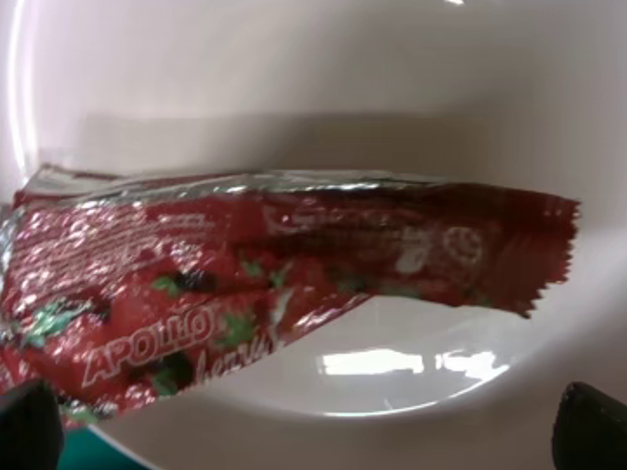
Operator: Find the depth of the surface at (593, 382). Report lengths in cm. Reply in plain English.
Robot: I'd estimate 12.6 cm.
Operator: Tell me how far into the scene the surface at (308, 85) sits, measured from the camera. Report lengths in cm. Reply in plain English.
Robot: Depth: 13.0 cm.
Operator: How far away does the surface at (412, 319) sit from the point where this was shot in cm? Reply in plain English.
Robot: Roughly 14.1 cm.
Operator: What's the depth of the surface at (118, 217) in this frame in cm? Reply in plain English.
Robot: Maybe 12.7 cm.
